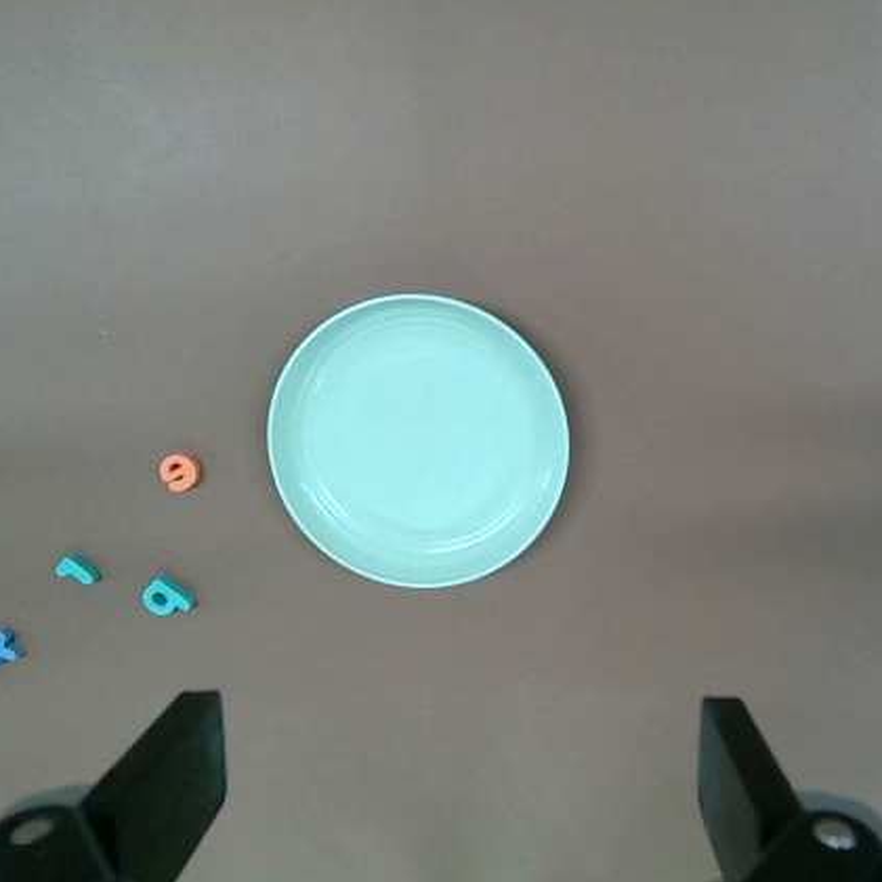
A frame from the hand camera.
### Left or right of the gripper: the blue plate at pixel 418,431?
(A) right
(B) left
B

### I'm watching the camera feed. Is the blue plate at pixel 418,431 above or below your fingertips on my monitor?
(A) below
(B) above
B

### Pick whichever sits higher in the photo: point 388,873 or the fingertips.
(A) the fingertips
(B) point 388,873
A

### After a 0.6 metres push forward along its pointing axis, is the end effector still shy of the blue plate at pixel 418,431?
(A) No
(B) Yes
A

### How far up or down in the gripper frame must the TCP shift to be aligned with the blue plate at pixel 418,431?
Up by 0.006 metres

